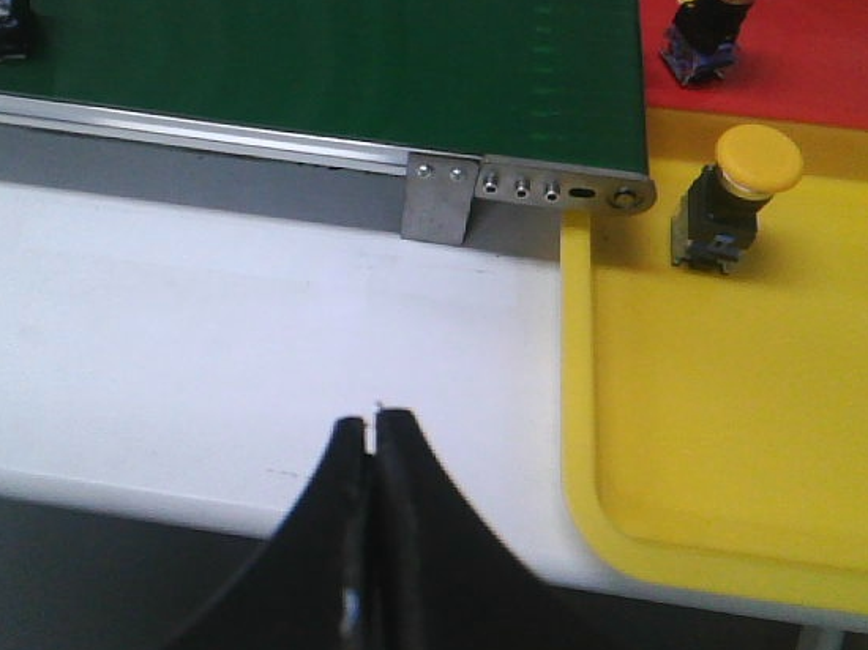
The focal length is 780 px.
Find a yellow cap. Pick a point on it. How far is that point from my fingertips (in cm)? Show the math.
Where the fingertips would meet: pixel (387, 475), depth: about 11.7 cm
Yellow cap: pixel (759, 161), depth: about 34.4 cm
Forward = object depth - fingertip depth = 34.4 - 11.7 = 22.7 cm
Right of the fingertips: about 17.0 cm
Down from the fingertips: about -7.6 cm
Total distance = sqrt(forward^2 + right^2 + down^2) = sqrt(22.7^2 + 17.0^2 + (-7.6)^2) = 29.4 cm
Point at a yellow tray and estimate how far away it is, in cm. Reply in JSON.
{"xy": [722, 392], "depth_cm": 36.6}
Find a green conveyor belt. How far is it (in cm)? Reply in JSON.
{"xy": [194, 16], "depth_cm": 39.9}
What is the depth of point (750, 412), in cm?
36.0
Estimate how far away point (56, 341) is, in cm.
37.5
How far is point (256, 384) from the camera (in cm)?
36.5
